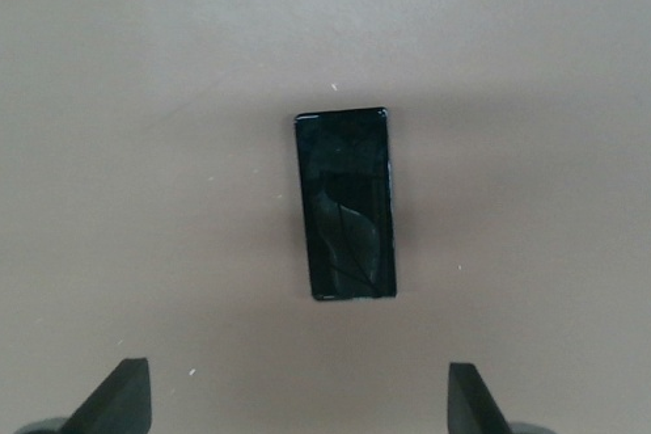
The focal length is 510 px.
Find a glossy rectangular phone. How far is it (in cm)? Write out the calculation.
Position in the image: (346, 205)
Edges: (340, 110), (353, 298)
Size in pixels = √((353 - 340)² + (298 - 110)²) = 188 px
Physical size ≈ 15.7 cm
Depth = focal length · physical size / size in pixels = 510 · 15.7 / 188 = 42.6 cm
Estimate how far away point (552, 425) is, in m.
0.47
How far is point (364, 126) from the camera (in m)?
0.39
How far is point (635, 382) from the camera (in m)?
0.45
